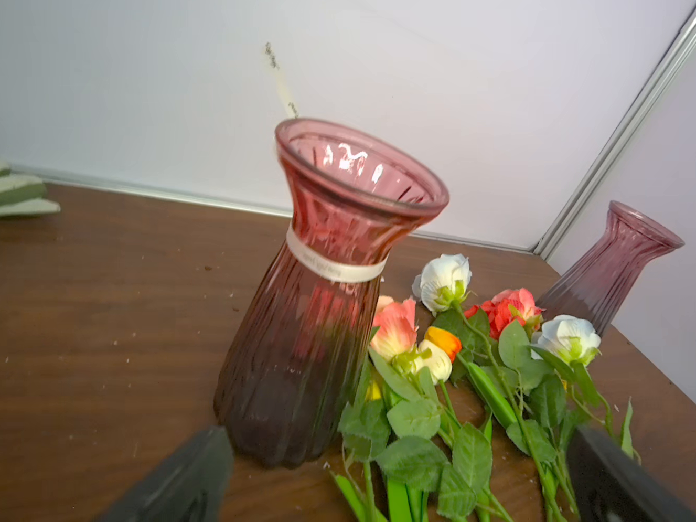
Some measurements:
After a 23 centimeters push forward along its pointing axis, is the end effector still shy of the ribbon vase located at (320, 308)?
no

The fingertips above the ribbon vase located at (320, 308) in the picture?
no

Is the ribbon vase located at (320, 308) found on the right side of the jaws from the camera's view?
no

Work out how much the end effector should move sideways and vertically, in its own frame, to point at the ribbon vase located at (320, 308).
left 4.2 centimeters and down 4.0 centimeters

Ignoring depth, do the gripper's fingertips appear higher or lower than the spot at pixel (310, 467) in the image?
higher

